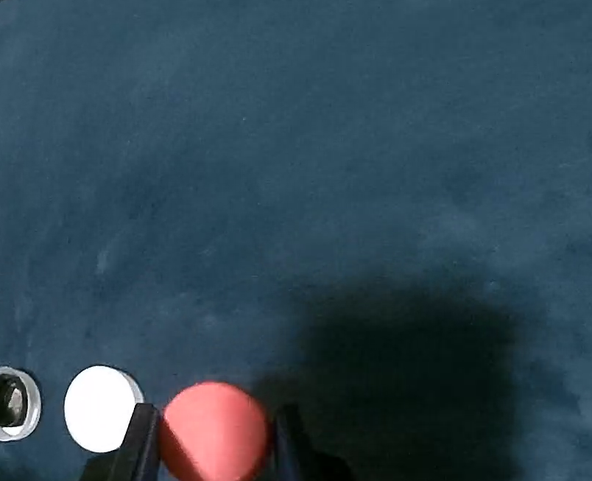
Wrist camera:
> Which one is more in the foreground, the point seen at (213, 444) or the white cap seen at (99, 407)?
The point seen at (213, 444).
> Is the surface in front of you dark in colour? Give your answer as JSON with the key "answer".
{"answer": "yes"}
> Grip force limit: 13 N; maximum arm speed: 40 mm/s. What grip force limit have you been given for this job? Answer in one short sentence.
The grip force limit is 13 N.
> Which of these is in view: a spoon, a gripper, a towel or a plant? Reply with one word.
Gripper
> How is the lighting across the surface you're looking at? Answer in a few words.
Dim, with a dark shadow
